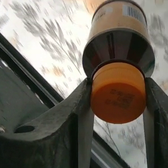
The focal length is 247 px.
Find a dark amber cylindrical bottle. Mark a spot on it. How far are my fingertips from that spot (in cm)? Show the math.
Where the fingertips would meet: pixel (118, 82), depth ~ 14.9 cm
Dark amber cylindrical bottle: pixel (118, 41), depth ~ 14.0 cm
Ahead = object depth - fingertip depth = 14.0 - 14.9 = -0.9 cm
Right of the fingertips ~ 0.0 cm
Down from the fingertips ~ -2.5 cm
Distance = sqrt(ahead**2 + right**2 + down**2) = sqrt((-0.9)**2 + 0.0**2 + (-2.5)**2) = 2.7 cm
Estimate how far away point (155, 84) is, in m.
0.13
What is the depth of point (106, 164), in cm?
34.1
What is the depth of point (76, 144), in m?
0.09
